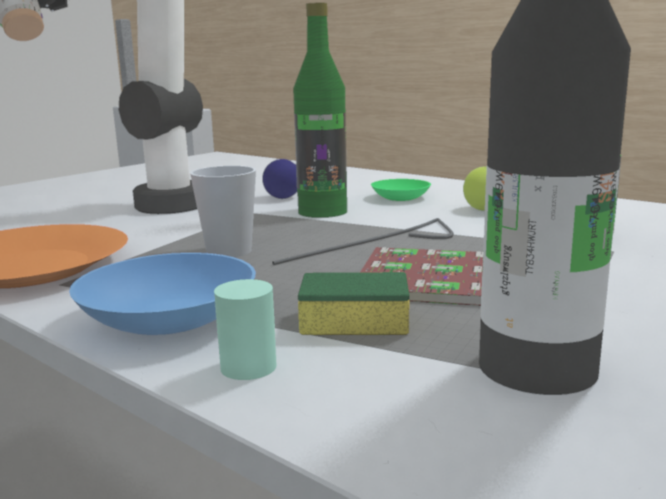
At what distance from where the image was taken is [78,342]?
57.7 cm

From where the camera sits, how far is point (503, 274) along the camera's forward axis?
46.3cm

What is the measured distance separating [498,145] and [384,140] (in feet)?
11.021

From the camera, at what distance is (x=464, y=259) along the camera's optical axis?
0.739m

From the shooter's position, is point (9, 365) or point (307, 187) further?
point (9, 365)

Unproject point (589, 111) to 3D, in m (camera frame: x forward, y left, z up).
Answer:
(0.413, -0.159, 0.086)

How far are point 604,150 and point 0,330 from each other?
56.6 cm

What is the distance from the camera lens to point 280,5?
405.0cm

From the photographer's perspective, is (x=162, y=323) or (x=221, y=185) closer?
(x=162, y=323)

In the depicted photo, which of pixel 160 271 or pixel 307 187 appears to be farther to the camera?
pixel 307 187

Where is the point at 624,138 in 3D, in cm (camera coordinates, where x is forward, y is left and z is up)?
(288.7, -126.2, 48.1)

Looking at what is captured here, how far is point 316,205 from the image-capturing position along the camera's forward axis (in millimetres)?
981

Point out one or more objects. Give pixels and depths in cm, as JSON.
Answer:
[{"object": "ball", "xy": [280, 179], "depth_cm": 108.2}, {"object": "bowl", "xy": [157, 291], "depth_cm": 66.7}]

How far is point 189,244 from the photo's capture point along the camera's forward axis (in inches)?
33.98

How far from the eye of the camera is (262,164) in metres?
1.477

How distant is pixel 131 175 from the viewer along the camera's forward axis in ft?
4.512

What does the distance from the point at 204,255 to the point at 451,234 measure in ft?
1.104

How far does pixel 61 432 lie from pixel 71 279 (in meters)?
1.520
